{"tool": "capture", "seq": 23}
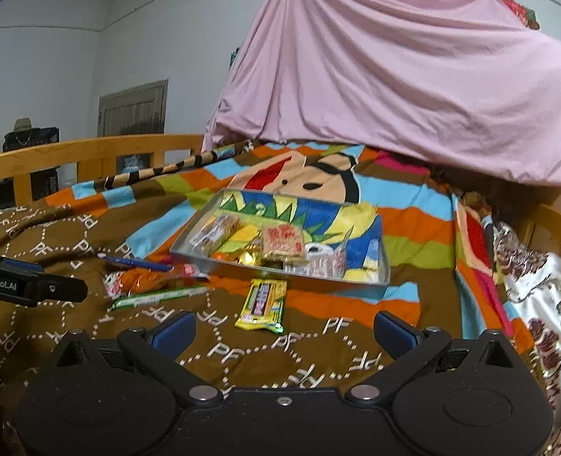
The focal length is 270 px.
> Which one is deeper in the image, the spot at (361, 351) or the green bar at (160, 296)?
The green bar at (160, 296).
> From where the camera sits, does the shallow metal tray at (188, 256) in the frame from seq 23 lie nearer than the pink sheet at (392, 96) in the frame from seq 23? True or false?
True.
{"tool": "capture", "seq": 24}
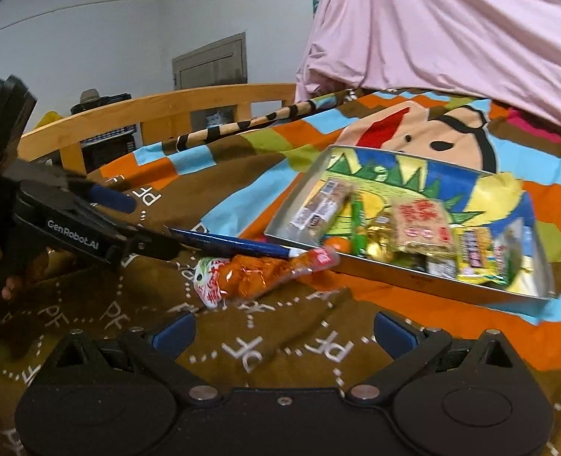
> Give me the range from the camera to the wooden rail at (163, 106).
53.3 cm.
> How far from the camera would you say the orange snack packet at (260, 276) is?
25.9 cm.
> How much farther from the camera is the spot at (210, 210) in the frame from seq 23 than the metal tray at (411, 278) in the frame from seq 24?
32.7 cm.
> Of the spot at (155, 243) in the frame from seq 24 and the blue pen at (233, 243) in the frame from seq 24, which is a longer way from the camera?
The blue pen at (233, 243) in the frame from seq 24.
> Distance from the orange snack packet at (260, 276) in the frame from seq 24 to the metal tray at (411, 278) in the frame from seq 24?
15.3 cm.
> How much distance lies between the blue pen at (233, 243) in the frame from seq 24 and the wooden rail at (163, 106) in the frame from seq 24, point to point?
43.2 cm.
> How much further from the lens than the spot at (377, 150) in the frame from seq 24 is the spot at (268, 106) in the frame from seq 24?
34.8 cm.
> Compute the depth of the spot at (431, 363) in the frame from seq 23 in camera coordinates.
6.5 cm.
